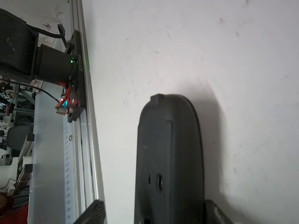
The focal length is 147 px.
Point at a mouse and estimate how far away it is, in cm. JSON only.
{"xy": [168, 153], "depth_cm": 8.5}
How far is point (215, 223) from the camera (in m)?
0.075
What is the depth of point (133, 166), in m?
0.148
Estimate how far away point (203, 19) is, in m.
0.104
